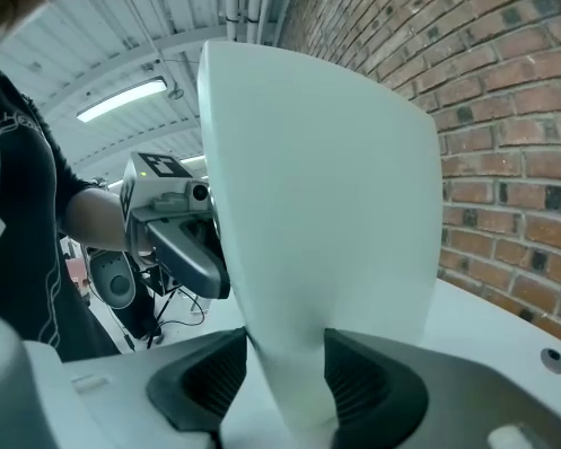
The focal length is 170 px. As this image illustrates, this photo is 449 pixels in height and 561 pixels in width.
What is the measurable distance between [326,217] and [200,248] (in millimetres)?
92

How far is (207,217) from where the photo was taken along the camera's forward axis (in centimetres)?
17.2

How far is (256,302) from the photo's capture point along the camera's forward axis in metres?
0.09

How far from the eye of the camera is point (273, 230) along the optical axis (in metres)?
0.09

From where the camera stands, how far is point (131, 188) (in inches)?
5.11

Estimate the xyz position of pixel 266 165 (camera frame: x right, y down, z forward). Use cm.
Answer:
(-0.7, -3.2, 9.2)

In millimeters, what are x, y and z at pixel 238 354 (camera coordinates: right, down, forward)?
(-27, 82, 88)

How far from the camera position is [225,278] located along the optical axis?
0.342 ft

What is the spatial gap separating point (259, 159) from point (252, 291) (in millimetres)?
73

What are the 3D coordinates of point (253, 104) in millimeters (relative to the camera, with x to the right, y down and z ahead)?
(-15, -68, 88)

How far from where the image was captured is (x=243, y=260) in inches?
3.55

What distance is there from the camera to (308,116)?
9.7 centimetres

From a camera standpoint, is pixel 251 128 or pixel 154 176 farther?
pixel 154 176

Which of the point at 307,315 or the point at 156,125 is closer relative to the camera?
the point at 307,315

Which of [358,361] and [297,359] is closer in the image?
[358,361]

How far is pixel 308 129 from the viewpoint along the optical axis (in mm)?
98

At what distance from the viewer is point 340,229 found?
4.05 inches

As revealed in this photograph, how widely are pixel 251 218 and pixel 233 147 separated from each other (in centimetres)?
3.9

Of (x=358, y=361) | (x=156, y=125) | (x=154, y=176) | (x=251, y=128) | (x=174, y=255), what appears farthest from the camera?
(x=156, y=125)

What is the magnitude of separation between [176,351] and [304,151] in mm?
129

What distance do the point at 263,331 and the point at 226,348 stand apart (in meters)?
0.03

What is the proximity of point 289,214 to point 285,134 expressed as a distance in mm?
46

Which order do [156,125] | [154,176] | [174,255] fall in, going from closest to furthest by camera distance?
[174,255] → [154,176] → [156,125]
